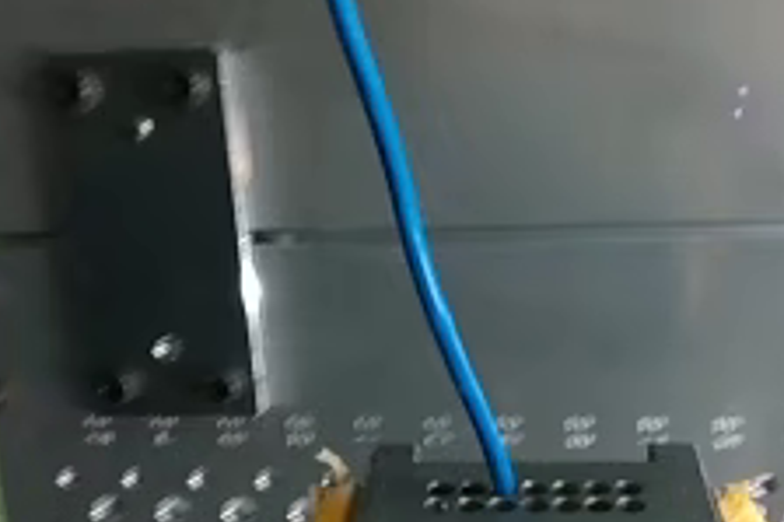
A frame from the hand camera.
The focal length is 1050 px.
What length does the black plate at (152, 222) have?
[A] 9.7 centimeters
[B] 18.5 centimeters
A
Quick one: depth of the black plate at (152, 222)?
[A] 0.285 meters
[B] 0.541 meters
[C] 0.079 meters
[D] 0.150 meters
A
